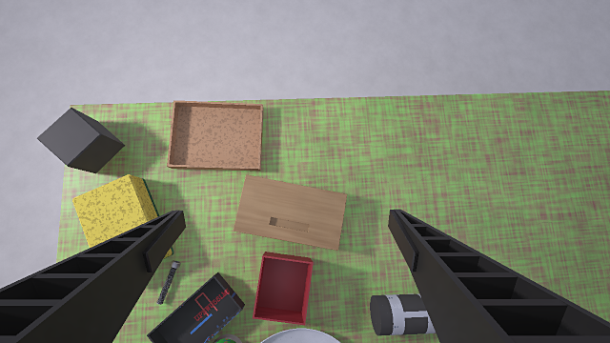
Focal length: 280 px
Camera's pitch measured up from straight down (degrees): 11
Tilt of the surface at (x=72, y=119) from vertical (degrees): 90
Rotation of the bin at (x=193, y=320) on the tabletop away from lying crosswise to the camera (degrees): 42
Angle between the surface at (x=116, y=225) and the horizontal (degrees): 0
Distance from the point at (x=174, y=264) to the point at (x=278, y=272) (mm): 136
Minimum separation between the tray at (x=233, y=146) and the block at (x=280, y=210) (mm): 10
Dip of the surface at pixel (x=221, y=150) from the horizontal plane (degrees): 0
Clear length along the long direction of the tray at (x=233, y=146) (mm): 120
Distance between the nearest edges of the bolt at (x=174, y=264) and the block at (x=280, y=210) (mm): 83
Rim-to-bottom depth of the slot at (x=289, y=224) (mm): 5
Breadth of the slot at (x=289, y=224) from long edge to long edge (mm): 10
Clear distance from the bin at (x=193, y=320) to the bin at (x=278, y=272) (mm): 15
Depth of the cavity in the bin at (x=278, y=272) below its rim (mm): 43
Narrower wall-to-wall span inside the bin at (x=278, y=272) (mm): 59
